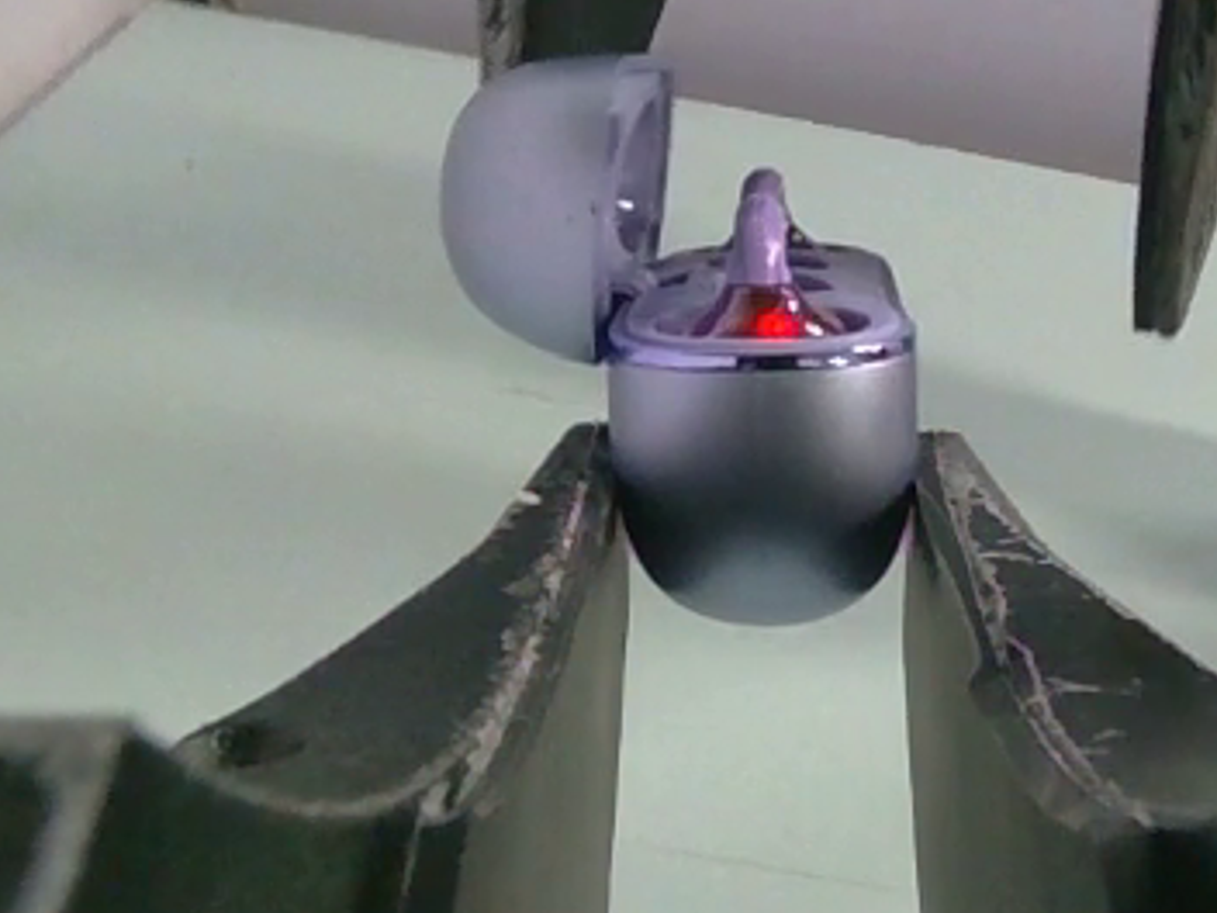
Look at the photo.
need width of the lid at (554,160) Roughly 0.019 metres.
i need the depth for the lid at (554,160) Looks like 0.124 metres.
